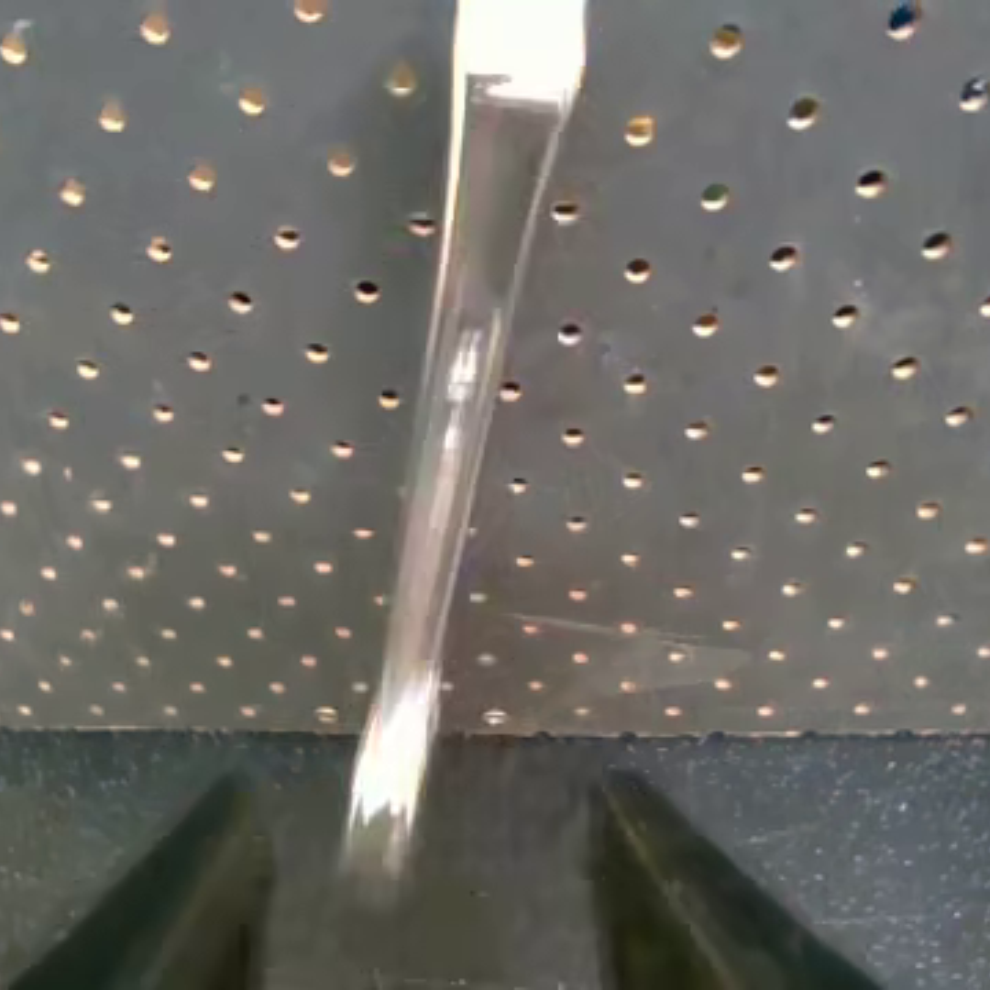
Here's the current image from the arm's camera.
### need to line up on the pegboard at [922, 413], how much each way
right: 9.9 cm; up: 0.9 cm

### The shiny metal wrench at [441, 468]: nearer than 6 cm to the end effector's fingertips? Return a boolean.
false

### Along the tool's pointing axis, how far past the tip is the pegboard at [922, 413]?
about 10.7 cm

